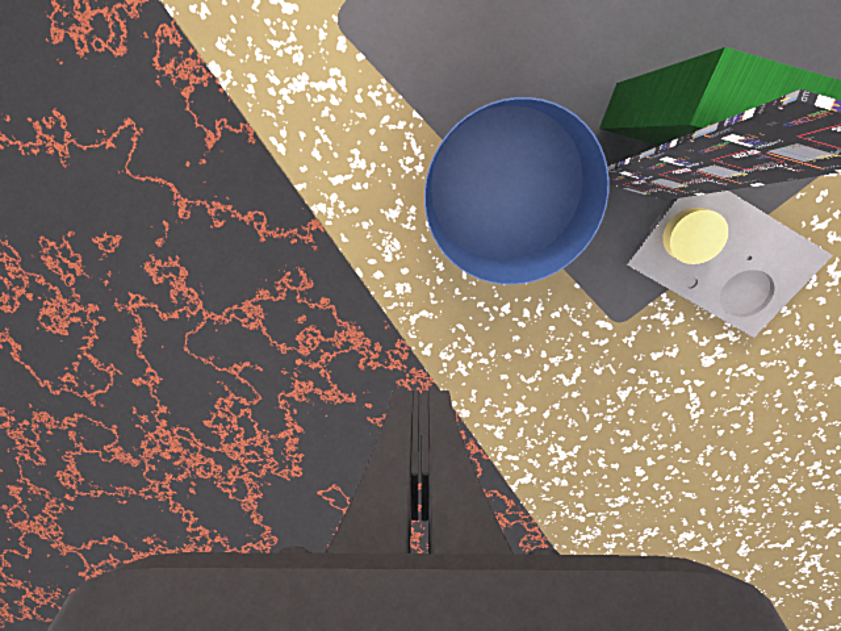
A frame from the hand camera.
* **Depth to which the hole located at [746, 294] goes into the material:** 0.006 metres
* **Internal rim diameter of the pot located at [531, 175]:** 0.140 metres
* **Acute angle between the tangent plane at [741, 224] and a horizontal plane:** 0 degrees
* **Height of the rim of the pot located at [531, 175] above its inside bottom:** 0.072 metres
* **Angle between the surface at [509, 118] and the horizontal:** 0 degrees
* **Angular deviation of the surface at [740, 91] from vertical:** 90 degrees
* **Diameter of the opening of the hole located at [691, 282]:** 0.011 metres
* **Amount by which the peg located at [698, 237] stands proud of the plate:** 0.015 metres
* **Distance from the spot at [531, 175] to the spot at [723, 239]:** 0.179 metres
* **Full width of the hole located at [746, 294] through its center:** 0.048 metres
